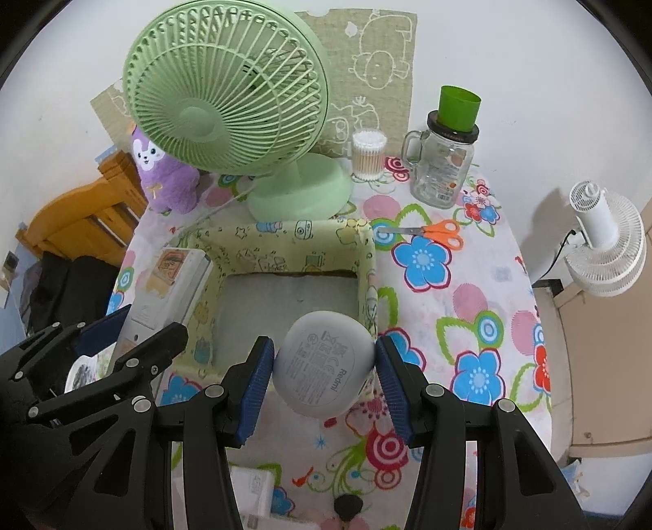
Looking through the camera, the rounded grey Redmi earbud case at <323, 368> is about 0.107 meters away.
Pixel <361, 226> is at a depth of 0.231 meters.
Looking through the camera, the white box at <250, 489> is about 0.179 meters away.
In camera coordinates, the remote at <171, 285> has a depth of 0.136 meters.
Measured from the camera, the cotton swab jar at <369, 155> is 0.351 meters away.
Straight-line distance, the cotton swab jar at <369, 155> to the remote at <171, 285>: 0.334 meters.
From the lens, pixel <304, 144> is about 0.221 meters away.
